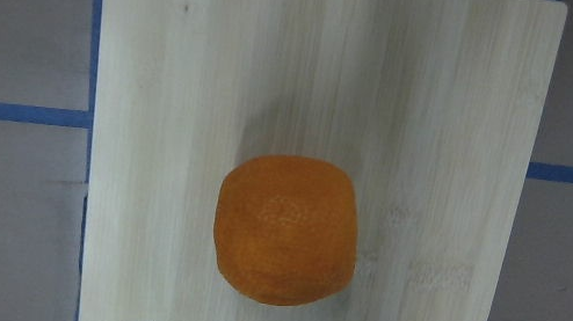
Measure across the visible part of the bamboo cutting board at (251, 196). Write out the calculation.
Real size ≈ 21.8 cm
Endpoints: (91, 173), (508, 233)
Size in pixels = sqrt((508 - 91)^2 + (233 - 173)^2) = 421 px
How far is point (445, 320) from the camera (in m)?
0.301
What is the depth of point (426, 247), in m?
0.284
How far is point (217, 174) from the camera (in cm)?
26.5
